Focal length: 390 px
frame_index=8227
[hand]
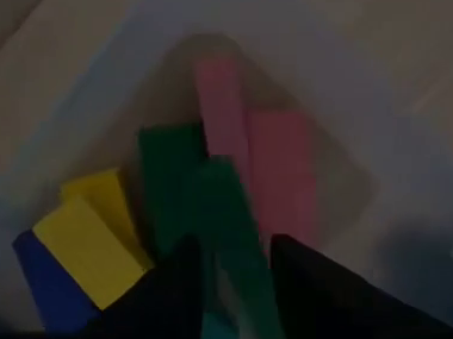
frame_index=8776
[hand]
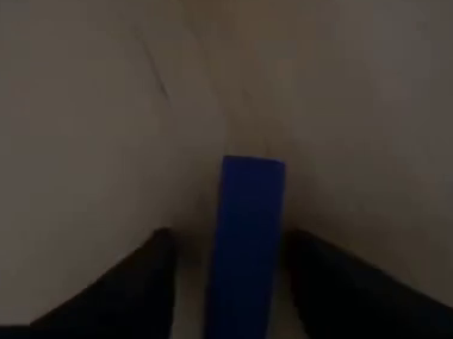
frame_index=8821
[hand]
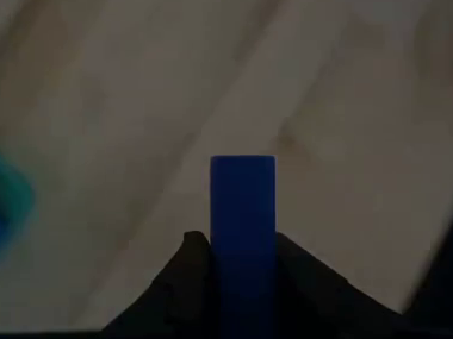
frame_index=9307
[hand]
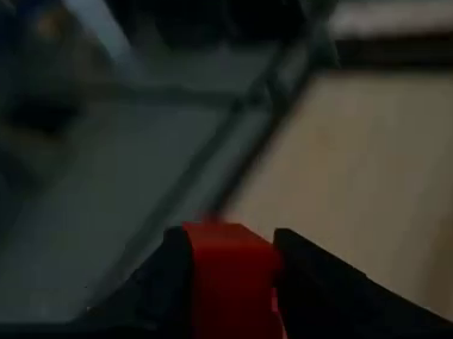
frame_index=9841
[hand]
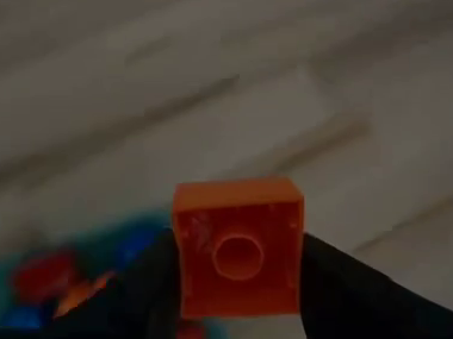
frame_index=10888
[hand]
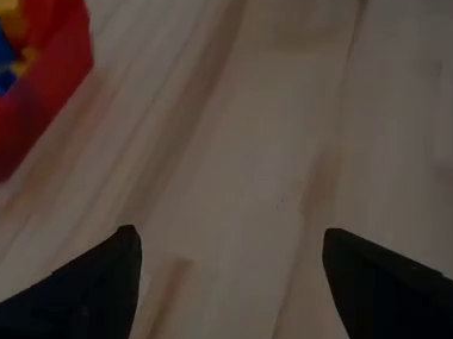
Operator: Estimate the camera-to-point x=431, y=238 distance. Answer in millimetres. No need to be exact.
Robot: 302 mm.
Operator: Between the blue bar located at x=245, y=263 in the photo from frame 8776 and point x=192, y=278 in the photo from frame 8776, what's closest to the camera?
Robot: The blue bar located at x=245, y=263 in the photo from frame 8776.
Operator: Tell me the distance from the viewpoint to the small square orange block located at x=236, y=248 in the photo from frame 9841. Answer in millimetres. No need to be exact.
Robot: 91 mm.
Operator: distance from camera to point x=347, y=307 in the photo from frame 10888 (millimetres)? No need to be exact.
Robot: 95 mm.
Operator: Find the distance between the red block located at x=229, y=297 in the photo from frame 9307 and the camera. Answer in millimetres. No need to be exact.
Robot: 87 mm.
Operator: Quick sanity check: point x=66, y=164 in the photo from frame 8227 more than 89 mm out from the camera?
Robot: Yes.
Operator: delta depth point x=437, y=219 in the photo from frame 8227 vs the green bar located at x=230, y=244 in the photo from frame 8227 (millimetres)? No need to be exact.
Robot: 38 mm.
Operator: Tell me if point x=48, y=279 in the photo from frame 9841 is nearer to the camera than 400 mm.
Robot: Yes.
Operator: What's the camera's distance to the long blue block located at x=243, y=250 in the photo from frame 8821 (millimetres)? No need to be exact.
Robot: 83 mm.
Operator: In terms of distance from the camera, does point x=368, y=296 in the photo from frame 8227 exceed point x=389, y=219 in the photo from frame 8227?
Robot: No.
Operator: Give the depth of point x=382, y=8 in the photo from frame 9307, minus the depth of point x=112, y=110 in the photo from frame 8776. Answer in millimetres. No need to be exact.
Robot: 578 mm.
